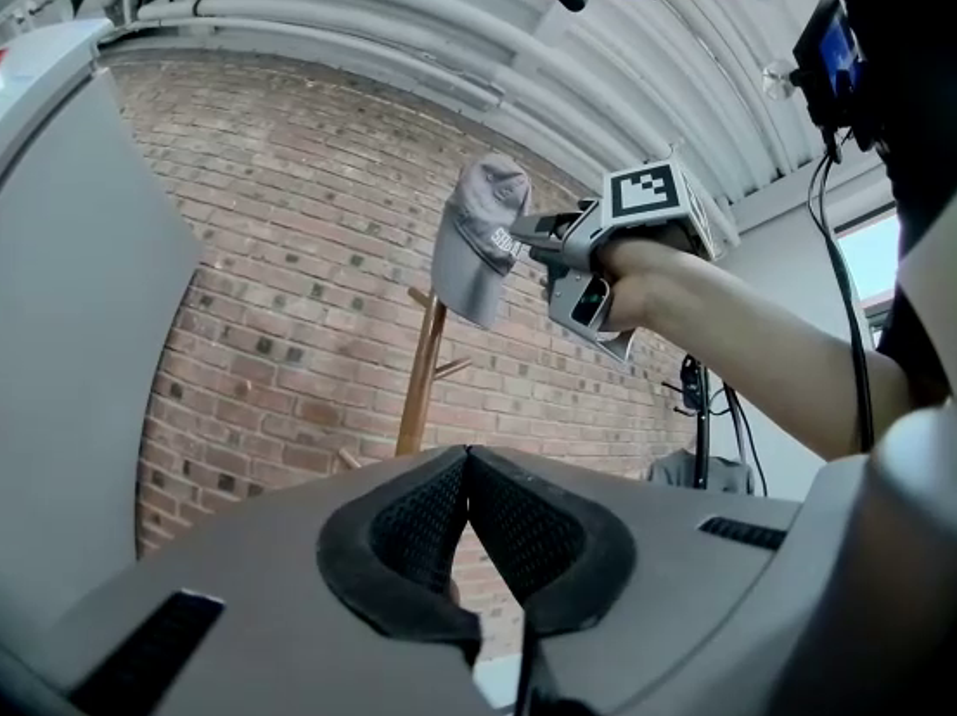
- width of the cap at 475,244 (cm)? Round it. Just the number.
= 10
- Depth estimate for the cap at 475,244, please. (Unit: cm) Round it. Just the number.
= 31
